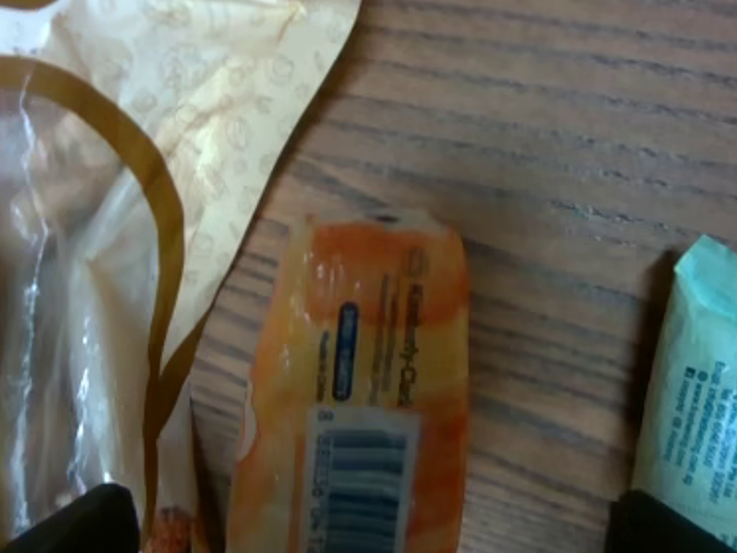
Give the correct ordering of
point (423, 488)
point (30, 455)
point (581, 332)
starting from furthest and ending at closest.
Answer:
point (581, 332), point (30, 455), point (423, 488)

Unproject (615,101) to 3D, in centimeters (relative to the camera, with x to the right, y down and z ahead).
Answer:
(5.1, -3.6, 13.1)

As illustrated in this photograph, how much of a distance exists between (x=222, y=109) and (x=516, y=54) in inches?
2.42

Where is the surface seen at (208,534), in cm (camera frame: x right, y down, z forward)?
(-3.6, 5.8, 14.3)

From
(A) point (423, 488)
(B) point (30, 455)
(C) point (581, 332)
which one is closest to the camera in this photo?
(A) point (423, 488)

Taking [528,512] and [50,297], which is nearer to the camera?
[50,297]

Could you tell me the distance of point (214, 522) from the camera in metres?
0.145

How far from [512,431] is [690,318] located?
43 mm

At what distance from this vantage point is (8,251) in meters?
0.110

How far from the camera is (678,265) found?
0.386 feet

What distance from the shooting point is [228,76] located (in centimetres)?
11.8

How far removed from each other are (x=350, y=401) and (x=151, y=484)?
0.211 ft

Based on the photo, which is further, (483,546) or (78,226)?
(483,546)

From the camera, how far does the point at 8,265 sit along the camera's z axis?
110 millimetres

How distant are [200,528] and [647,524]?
0.316 feet

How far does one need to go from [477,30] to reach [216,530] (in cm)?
12.4

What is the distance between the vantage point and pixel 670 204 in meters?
0.129

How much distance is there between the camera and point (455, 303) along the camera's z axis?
89 millimetres

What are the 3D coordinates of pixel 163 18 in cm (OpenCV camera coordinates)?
(-3.5, -4.3, 10.9)

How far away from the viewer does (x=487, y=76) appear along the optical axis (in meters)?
0.135

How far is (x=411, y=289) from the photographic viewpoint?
8.7 centimetres

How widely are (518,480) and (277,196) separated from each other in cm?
8.1
